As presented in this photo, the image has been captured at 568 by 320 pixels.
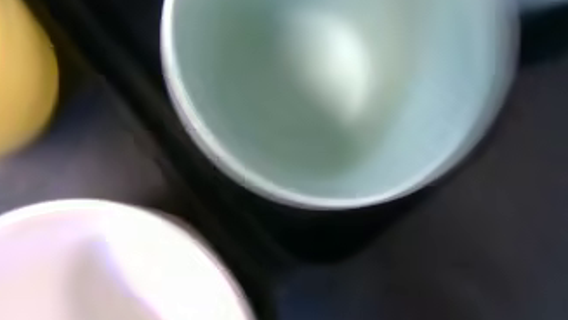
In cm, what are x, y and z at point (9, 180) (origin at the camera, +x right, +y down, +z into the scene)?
(-9.9, 0.7, 20.2)

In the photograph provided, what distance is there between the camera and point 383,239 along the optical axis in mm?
217

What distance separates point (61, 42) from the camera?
20.3 cm

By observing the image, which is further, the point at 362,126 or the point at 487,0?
the point at 362,126

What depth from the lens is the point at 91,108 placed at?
8.06 inches

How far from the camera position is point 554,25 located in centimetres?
22.2

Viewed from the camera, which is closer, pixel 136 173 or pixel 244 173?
pixel 244 173

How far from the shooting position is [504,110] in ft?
0.726

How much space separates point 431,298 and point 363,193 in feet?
0.342

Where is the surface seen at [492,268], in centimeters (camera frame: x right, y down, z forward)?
(8.1, 4.2, 22.2)

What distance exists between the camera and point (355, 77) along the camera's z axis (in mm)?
208

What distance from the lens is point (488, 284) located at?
22.2 cm

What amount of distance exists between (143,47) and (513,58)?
0.140 m

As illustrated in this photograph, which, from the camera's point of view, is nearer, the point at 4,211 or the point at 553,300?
the point at 4,211

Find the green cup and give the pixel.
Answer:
(325,26)

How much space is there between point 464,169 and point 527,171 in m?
0.025

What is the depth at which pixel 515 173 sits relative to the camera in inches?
8.75
